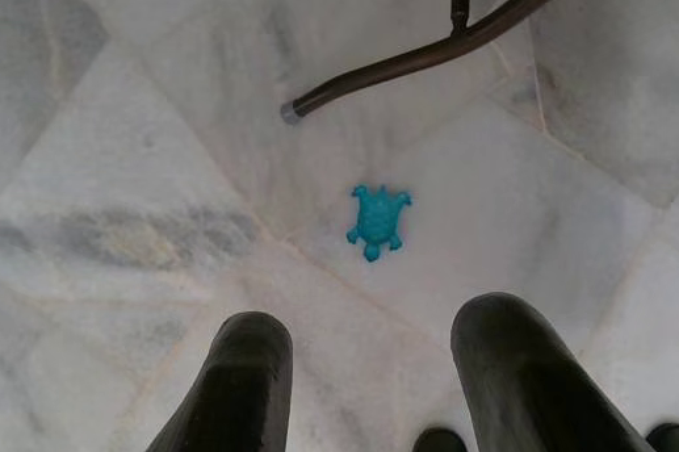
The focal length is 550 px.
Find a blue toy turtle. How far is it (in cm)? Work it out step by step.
Location: (377, 218)
Endpoints: (375, 261), (382, 185)
Apparent size = √((382 − 375)² + (261 − 185)²) = 76 px
Physical size ≈ 9.2 cm
Depth = focal length × physical size ÷ apparent size = 550 × 9.2 ÷ 76 = 66.6 cm
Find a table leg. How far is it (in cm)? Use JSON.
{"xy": [415, 58], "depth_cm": 53.8}
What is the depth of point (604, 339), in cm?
63.7
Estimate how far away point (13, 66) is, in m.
0.715
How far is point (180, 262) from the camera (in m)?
0.678
